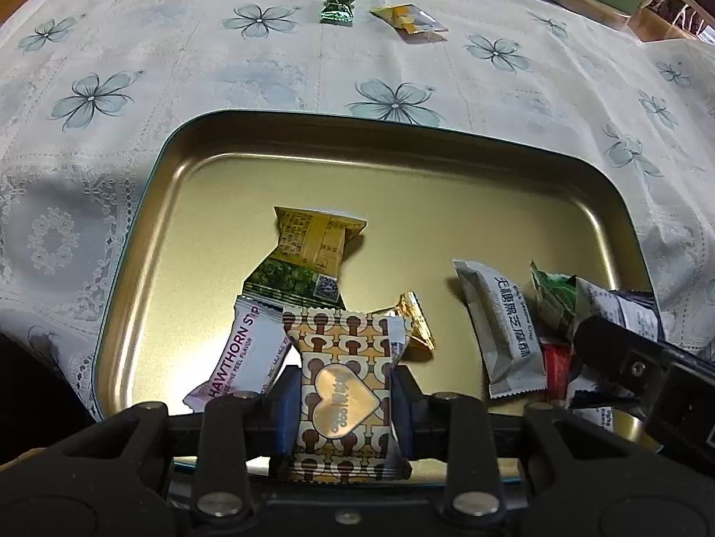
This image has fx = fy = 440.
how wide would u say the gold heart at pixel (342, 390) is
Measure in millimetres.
21mm
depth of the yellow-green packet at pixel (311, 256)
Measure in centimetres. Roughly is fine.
21cm
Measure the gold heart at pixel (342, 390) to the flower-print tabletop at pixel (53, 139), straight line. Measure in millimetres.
293mm
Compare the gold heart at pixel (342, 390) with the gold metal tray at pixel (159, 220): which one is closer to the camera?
The gold heart
